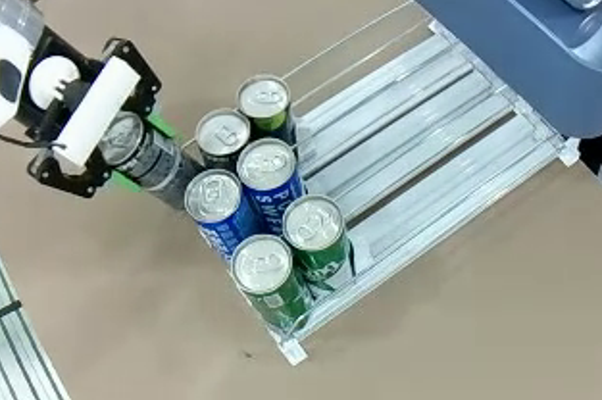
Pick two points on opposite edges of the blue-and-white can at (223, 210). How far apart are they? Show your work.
Actual span ≈ 4.8 cm
Endpoints: (198, 226), (245, 197)
Span in the image = √((245 − 198)² + (226 − 197)²) = 55 px
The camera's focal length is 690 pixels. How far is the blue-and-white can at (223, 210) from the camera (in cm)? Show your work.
Depth = focal length × actual span ÷ span in the image = 690 × 4.8 ÷ 55 = 60.2 cm
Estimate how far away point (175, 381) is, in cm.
66.9
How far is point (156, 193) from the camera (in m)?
0.633
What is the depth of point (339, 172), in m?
0.742
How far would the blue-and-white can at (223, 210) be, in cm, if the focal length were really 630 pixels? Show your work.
Depth = focal length × actual span ÷ span in the image = 630 × 4.8 ÷ 55 = 55.0 cm
